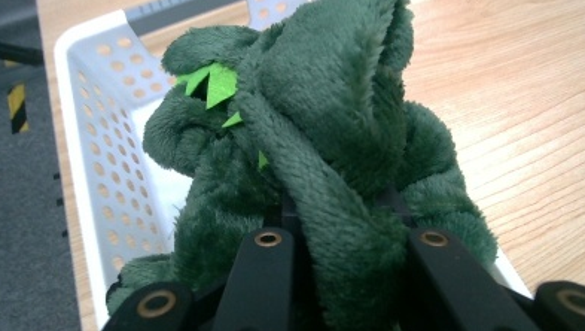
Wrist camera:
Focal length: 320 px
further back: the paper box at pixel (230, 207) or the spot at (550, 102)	Not in the image.
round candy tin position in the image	Round candy tin not visible.
Euclidean the spot at (552, 67)–the plush toy at pixel (334, 140) (inches)	11.2
the basket at pixel (106, 125) observed depth (inches)	8.5
